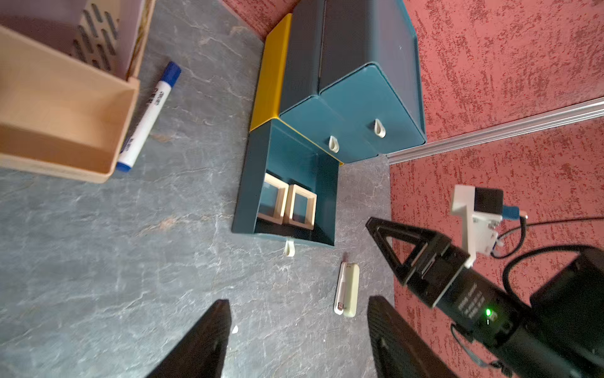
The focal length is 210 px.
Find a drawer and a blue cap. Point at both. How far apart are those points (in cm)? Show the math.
Drawer: pixel (361, 97), depth ≈ 25.1 cm
Blue cap: pixel (170, 75), depth ≈ 27.0 cm
Gap in the image plane ≈ 24.0 cm
Depth gap = 27.0 − 25.1 = 1.9 cm
Total distance = √(gap in the image plane² + depth gap²) = √(24.0² + 1.9²) = 24.1 cm
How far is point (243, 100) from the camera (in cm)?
36.7
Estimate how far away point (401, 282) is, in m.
0.225
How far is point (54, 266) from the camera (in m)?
0.190
